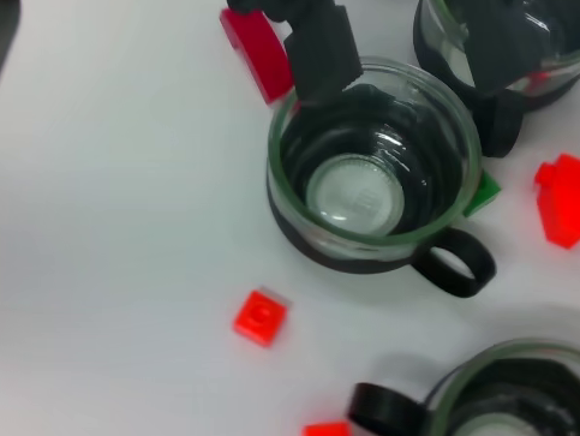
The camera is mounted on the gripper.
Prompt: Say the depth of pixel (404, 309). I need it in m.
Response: Somewhere near 0.281 m.

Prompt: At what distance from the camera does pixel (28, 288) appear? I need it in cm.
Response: 27.5 cm.

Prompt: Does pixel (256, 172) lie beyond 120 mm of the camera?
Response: Yes.

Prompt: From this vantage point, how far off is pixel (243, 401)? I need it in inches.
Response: About 10.4 in.

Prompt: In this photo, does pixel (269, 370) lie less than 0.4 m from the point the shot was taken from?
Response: Yes.

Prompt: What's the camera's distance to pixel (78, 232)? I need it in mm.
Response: It's 285 mm away.

